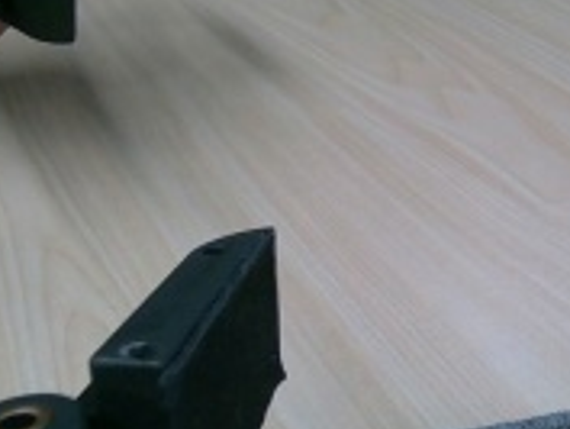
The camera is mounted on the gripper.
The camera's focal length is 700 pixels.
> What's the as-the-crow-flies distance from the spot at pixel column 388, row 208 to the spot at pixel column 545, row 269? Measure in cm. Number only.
6.5
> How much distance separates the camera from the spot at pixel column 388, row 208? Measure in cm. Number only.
26.3
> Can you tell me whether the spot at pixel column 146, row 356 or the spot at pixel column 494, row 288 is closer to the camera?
spot at pixel column 146, row 356
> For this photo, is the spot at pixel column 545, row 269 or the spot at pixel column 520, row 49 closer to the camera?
spot at pixel column 545, row 269
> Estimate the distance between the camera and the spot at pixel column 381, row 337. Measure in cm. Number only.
21.7
